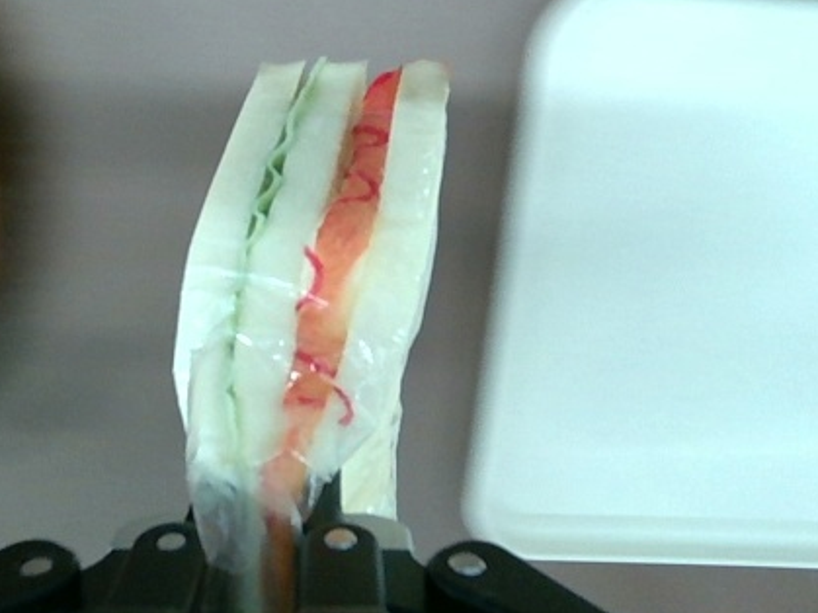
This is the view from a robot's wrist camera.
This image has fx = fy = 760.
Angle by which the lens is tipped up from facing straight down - 25 deg
